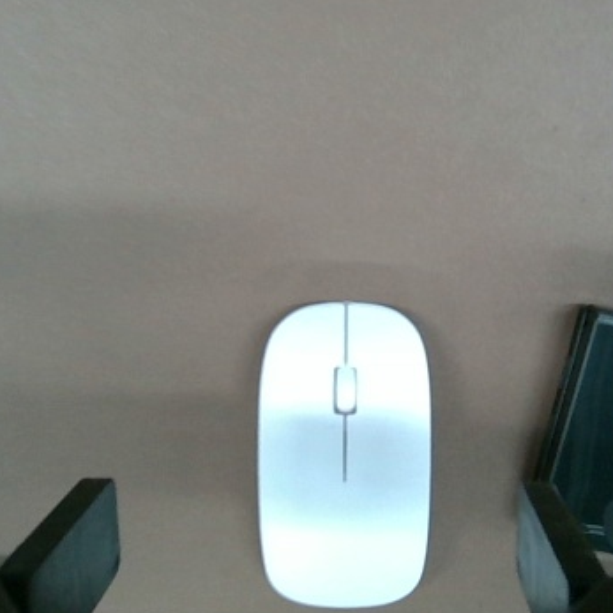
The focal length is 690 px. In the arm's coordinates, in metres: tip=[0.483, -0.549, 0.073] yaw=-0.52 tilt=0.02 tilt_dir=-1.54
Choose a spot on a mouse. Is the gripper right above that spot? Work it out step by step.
Mouse: at (343, 382)
Where the gripper would land: (328, 452)
Offset right in the image ≈ 0.005 m
Offset up in the image ≈ 0.023 m
Image right, in the arm's axes = (cos(yaw), sin(yaw)) = (cos(-0.52), sin(-0.52)) = (0.868, -0.497)
Image up, in the arm's axes = (-sin(yaw), cos(yaw)) = (0.497, 0.868)
Move = offset right × image right + offset up × image up = 0.005 × (0.868, -0.497) + 0.023 × (0.497, 0.868) = (0.016, 0.017) m
New position = tip + move = (0.483, -0.549) + (0.016, 0.017) = (0.499, -0.532) m
Distance to move = √(0.016² + 0.017²) = 0.023 m
Lined up (within 0.02 m)? 0.023 ≥ 0.02, so no
